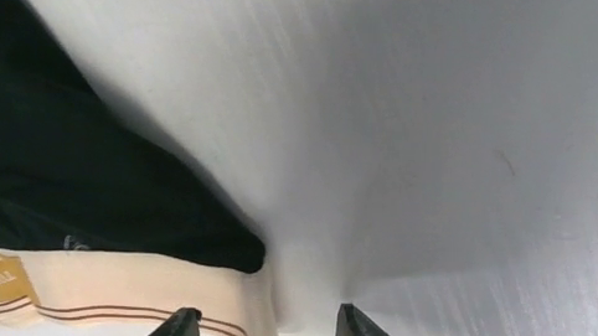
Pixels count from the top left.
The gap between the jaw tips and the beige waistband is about 14.5 centimeters.
